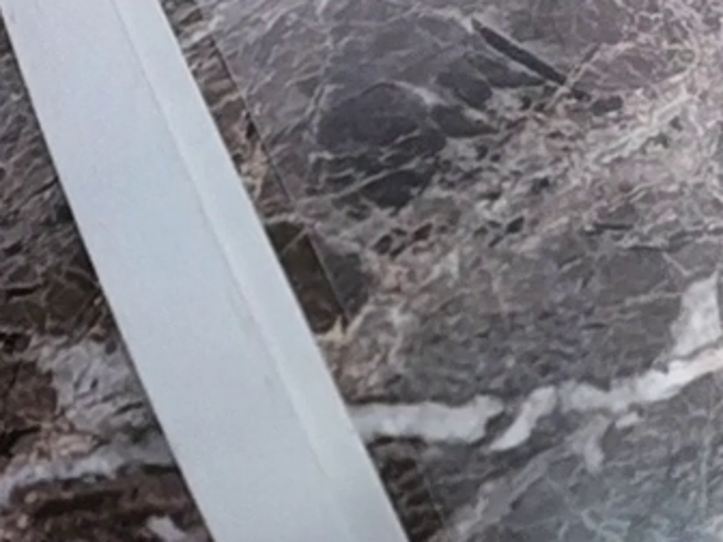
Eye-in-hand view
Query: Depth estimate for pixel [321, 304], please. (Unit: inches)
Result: approximately 4.0 in
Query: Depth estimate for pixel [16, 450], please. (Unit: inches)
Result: approximately 3.7 in
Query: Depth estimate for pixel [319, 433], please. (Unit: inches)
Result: approximately 3.8 in
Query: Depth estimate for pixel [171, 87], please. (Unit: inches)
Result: approximately 4.2 in
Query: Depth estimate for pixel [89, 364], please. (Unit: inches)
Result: approximately 3.8 in
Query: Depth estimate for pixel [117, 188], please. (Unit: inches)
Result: approximately 4.0 in
